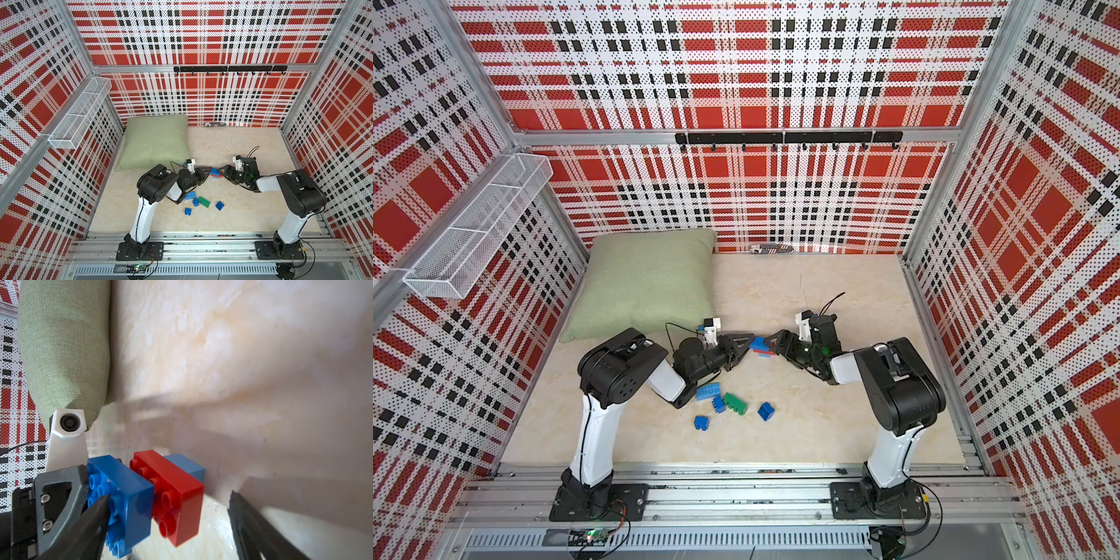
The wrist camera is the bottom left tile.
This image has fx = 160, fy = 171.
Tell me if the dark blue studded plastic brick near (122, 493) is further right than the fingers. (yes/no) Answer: No.
